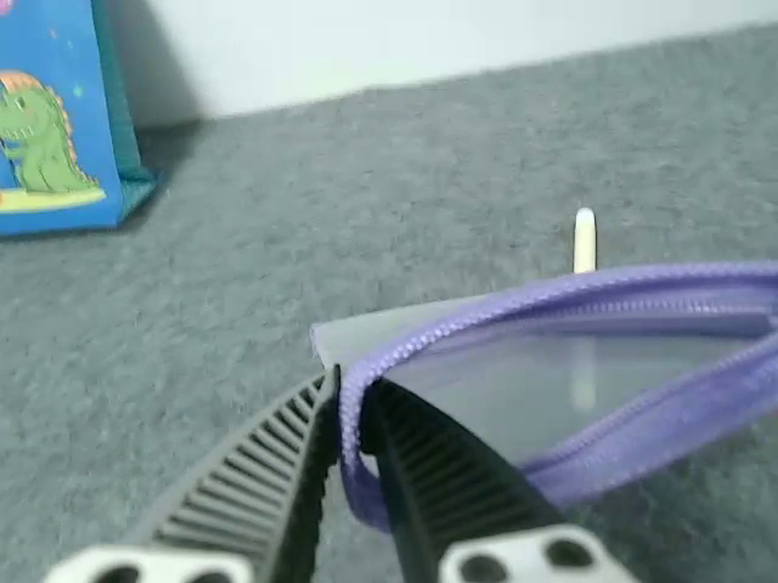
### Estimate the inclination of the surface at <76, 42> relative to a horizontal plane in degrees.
47

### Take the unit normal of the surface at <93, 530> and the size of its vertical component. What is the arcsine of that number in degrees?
90

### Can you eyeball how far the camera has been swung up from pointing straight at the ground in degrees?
41

